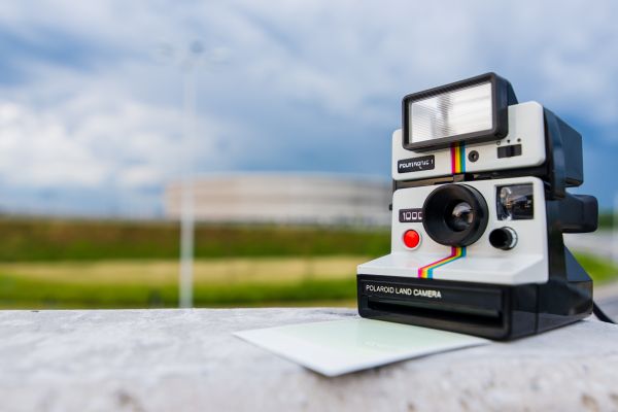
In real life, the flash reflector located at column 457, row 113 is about 75 mm long.
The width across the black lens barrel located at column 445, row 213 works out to 42 mm.
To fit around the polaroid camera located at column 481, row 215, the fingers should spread 126 mm.
